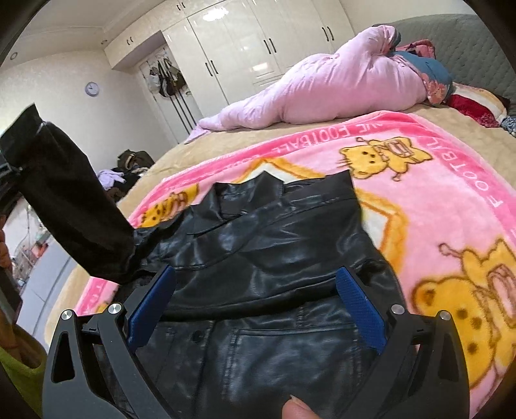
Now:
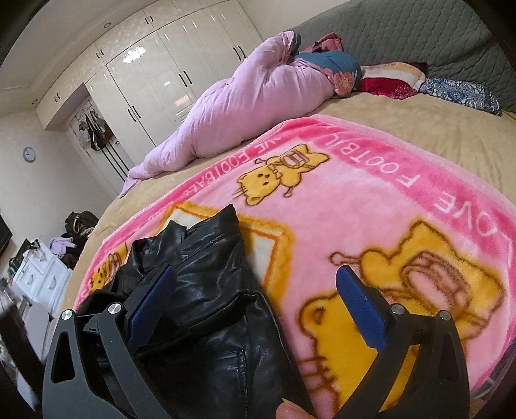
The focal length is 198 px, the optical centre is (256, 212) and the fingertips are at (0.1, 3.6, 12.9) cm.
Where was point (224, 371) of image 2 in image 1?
[334, 344]
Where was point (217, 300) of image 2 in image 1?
[337, 263]
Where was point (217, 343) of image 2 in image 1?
[328, 310]
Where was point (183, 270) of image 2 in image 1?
[294, 223]
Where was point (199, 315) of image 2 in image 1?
[312, 275]
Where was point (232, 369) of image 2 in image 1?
[344, 342]
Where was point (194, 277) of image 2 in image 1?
[308, 233]
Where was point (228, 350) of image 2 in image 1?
[339, 321]
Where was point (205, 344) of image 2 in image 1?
[311, 310]
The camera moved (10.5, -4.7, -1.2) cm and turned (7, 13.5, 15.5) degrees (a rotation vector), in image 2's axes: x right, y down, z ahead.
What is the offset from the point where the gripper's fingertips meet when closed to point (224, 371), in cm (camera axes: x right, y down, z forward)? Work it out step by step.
Same point in image 1: (334, 344)
Lens distortion: too large to triangulate
Depth ≈ 15.4 cm
Right of the camera ≈ -3.3 cm
Down from the camera ≈ 16.6 cm
Offset = (right, down, depth) - fingertips = (-3.3, 16.6, 15.4) - (0.1, 3.6, 12.9) = (-3.4, 13.0, 2.5) cm
Between the fingers? no
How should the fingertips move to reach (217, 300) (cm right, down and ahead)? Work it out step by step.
Same point in image 1: (337, 263)
Lens distortion: too large to triangulate
Depth ≈ 22.2 cm
Right of the camera ≈ -4.7 cm
Down from the camera ≈ 10.8 cm
Offset = (right, down, depth) - fingertips = (-4.7, 10.8, 22.2) - (0.1, 3.6, 12.9) = (-4.8, 7.2, 9.3) cm
Between the fingers? no
